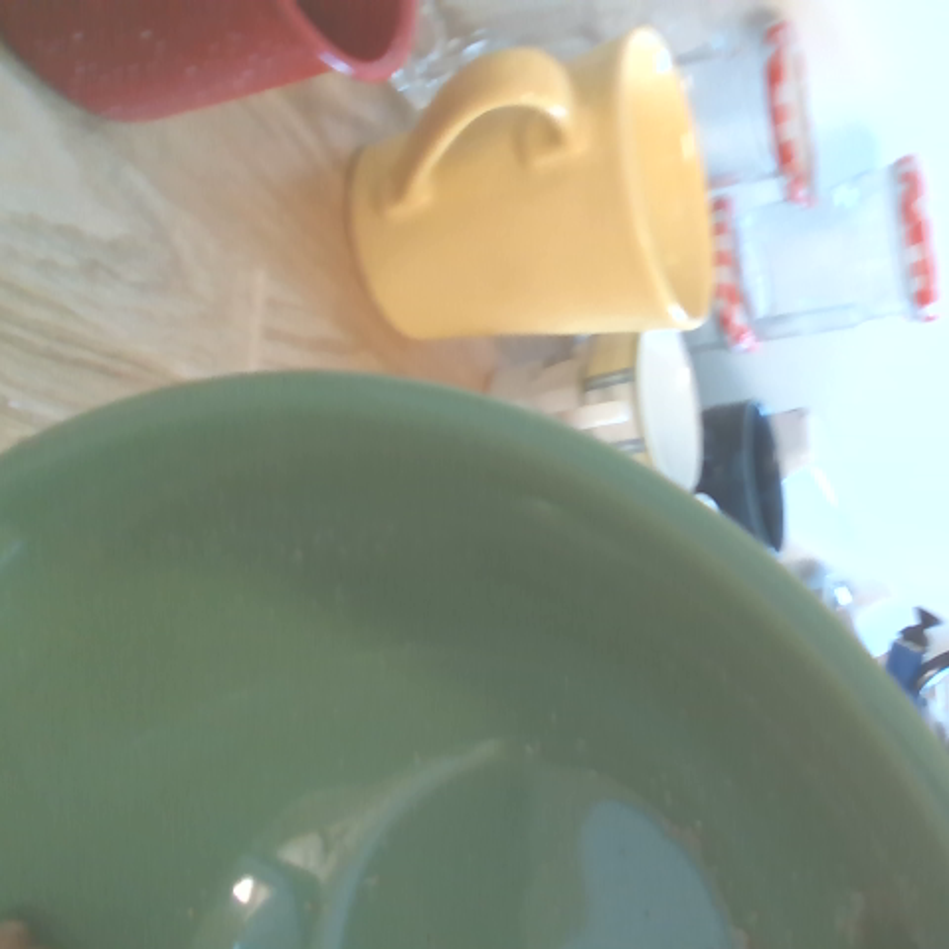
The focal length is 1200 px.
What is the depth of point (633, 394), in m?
0.479
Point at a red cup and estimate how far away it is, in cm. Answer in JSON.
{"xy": [218, 50], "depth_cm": 28.4}
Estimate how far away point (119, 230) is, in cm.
32.1
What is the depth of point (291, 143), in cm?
40.5
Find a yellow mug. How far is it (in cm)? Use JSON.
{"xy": [536, 190], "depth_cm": 38.9}
